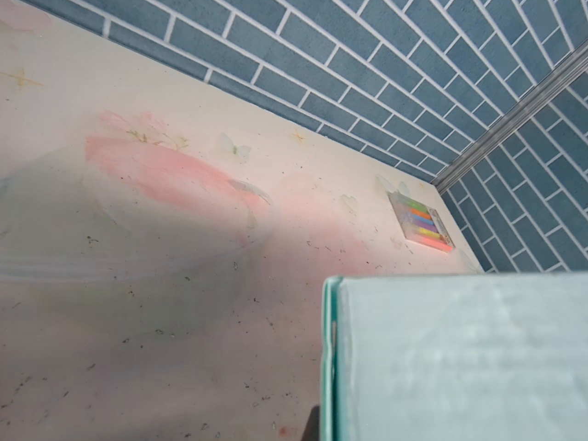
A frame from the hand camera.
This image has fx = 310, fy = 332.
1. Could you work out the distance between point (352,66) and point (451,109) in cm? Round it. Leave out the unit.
28
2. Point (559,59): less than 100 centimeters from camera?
Yes
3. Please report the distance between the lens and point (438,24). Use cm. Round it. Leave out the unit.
51
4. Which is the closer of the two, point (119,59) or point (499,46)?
point (119,59)
